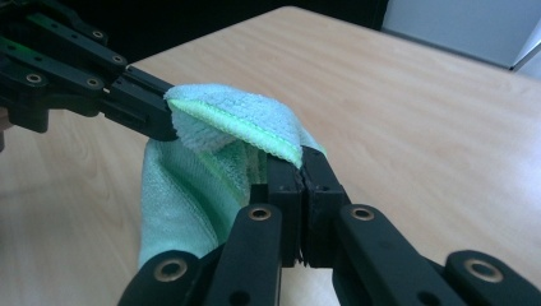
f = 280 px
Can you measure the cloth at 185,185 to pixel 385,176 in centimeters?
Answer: 19.8
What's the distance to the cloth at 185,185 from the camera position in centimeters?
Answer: 15.1
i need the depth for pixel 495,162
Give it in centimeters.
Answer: 27.3
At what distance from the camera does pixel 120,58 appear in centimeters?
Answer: 16.4
